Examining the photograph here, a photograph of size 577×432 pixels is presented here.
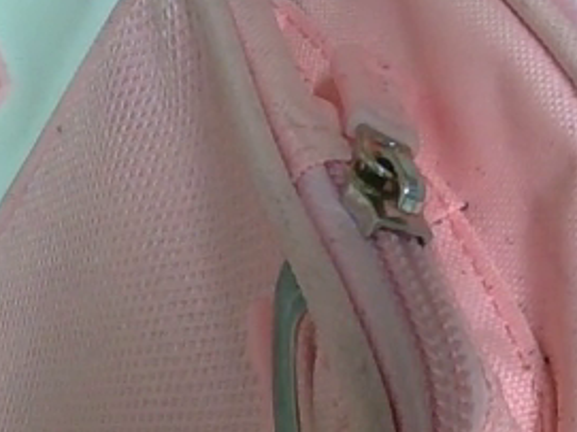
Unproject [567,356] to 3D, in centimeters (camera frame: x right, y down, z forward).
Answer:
(3.5, 1.8, 10.1)

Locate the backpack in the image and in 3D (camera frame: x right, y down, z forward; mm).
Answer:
[92, 424], at (-35, 37, 148)

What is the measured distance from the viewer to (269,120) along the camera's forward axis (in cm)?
11.4

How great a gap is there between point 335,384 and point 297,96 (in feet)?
0.153

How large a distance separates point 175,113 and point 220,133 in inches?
0.46

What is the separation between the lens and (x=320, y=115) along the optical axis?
117 millimetres

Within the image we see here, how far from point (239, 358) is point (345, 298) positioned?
0.041m

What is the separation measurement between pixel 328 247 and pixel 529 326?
3.2 cm

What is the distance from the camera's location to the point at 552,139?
11.1 cm

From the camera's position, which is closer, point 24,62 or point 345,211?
point 345,211

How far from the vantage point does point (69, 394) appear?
15.3 cm

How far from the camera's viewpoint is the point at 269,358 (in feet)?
0.404

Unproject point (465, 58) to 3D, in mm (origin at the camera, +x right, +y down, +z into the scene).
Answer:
(26, -23, 125)

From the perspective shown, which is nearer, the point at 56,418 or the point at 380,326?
the point at 380,326

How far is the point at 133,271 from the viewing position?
0.145 metres

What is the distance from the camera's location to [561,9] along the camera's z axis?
0.116 metres

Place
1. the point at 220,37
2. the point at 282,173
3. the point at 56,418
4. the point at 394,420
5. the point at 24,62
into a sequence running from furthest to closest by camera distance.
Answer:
the point at 24,62 → the point at 56,418 → the point at 220,37 → the point at 282,173 → the point at 394,420

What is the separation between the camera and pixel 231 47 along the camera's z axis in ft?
0.417
